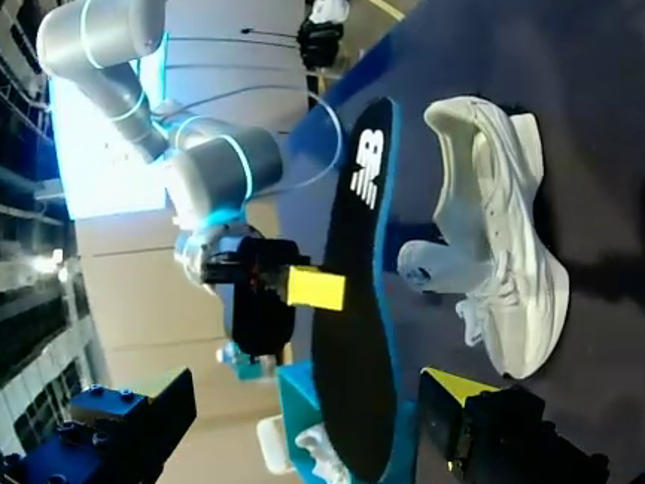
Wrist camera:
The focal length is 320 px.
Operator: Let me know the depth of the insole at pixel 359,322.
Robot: Approx. 186 millimeters.
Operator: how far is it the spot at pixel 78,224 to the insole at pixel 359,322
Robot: Approx. 2332 millimeters.
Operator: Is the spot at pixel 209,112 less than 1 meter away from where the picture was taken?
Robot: No.
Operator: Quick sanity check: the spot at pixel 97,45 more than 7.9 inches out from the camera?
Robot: Yes.
